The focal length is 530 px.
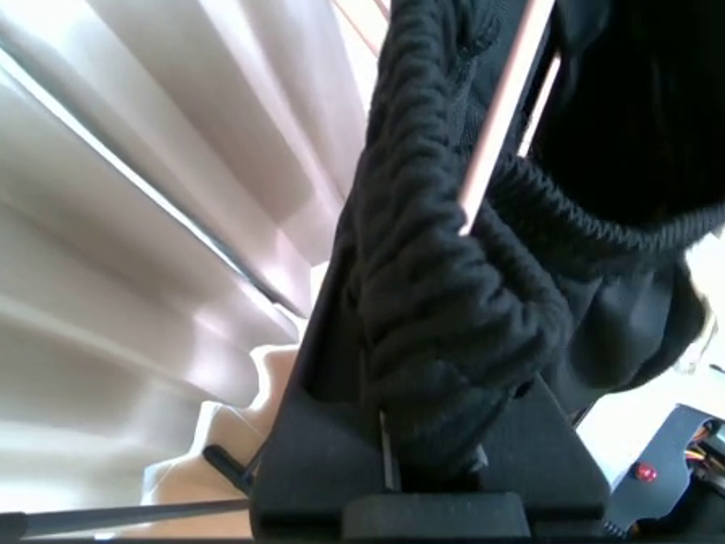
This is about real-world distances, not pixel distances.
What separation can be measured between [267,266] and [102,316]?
34.6 centimetres

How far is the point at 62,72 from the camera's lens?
53.7 cm

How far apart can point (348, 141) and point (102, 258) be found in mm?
570

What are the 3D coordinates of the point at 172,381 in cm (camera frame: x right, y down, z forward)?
(-35.9, 20.6, 99.9)

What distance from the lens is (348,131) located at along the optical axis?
111.8 cm

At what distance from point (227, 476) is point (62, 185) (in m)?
0.87

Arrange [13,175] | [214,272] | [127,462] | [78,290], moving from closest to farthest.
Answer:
[13,175], [78,290], [214,272], [127,462]

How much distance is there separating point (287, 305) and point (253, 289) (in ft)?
0.52

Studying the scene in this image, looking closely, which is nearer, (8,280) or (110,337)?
(8,280)

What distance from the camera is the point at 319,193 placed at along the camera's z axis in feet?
3.71

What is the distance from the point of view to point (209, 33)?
678mm

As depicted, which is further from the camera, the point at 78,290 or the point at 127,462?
the point at 127,462

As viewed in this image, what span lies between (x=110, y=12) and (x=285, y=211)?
1.833 feet

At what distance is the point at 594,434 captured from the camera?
0.93 metres

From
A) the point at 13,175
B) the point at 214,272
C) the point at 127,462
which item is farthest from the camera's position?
the point at 127,462

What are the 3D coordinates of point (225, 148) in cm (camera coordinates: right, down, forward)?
(-22.9, -20.8, 88.5)

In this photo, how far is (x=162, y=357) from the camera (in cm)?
93.7

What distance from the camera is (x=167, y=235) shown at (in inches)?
31.77

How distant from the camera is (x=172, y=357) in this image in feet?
3.18

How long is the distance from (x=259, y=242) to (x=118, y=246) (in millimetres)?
295

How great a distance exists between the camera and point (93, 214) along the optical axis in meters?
0.70

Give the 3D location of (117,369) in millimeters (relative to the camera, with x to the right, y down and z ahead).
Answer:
(-437, 174, 939)

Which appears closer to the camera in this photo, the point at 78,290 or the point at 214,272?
the point at 78,290
